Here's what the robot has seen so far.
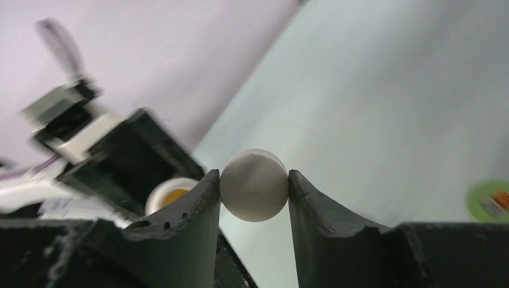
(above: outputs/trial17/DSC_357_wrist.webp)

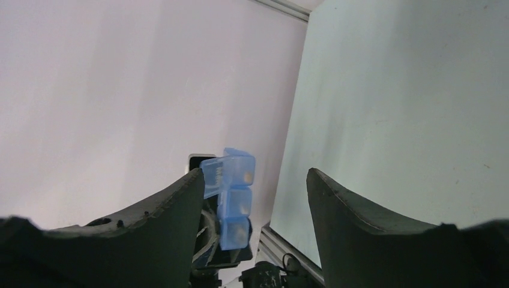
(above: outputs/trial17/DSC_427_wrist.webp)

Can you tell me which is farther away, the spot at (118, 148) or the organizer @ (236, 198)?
That would be the spot at (118, 148).
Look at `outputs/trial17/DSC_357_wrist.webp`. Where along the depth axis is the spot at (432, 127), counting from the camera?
About 425 millimetres.
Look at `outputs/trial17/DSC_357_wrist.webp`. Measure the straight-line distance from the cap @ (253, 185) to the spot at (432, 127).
It comes to 417 millimetres.
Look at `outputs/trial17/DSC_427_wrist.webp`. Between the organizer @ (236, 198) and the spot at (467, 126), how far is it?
Best guess: 315 millimetres.
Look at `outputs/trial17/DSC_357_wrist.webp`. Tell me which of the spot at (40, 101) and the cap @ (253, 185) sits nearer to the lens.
The cap @ (253, 185).
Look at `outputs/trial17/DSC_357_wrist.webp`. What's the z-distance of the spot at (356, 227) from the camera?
Roughly 68 millimetres from the viewpoint.
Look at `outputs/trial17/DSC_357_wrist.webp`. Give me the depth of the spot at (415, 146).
428 millimetres or so.
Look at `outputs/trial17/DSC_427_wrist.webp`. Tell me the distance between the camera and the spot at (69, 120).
The spot at (69, 120) sits about 670 millimetres away.
